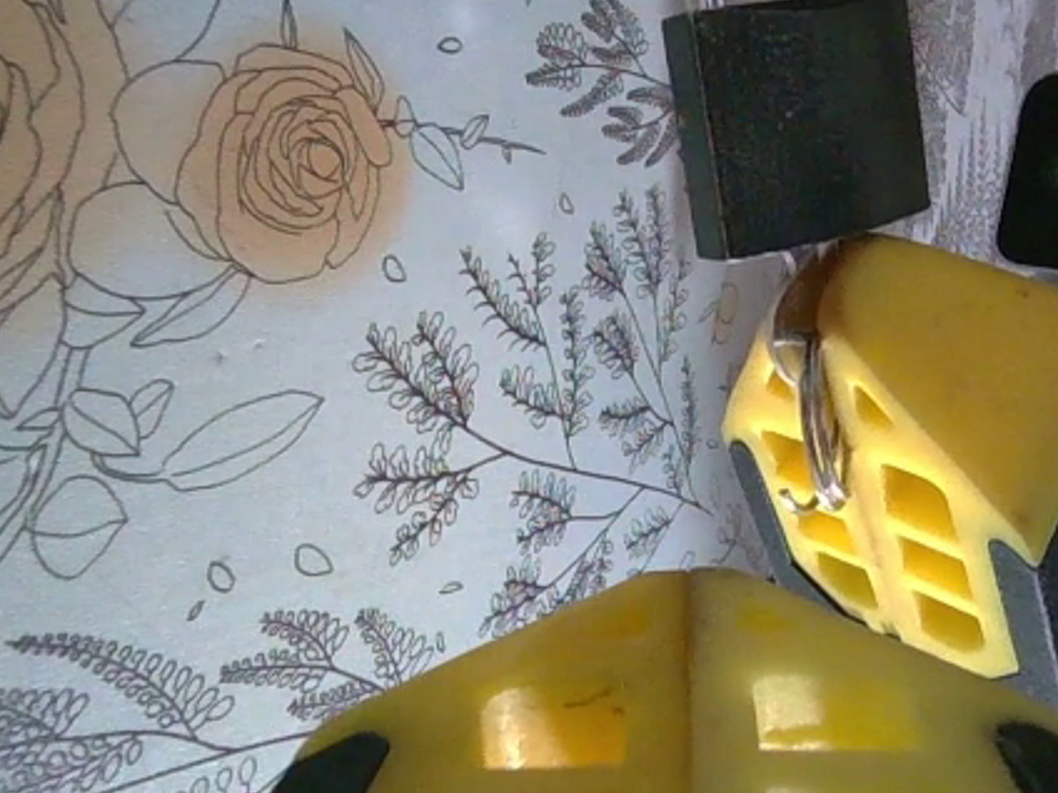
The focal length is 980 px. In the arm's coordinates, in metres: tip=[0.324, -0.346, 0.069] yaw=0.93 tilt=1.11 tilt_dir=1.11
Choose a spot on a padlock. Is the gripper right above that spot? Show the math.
Padlock: pixel (797, 118)
Spot straight below the gripper: (310, 500)
Error right in the picture ≈ 0.033 m
Error up in the picture ≈ 0.045 m
Picture right, in the arm's axes = (cos(yaw), sin(yaw)) = (cos(0.93), sin(0.93)) = (0.598, 0.802)
Picture up, in the arm's axes = (-sin(yaw), cos(yaw)) = (-0.802, 0.598)
Move = error right · picture right + error up · picture up = 0.033 · (0.598, 0.802) + 0.045 · (-0.802, 0.598) = (-0.016, 0.053) m
Target = tip + move = (0.324, -0.346) + (-0.016, 0.053) = (0.308, -0.293) m
Length of the move = √((-0.016)² + 0.053²) = 0.055 m
Lined up (within 0.02 m)? 0.055 ≥ 0.02, so no
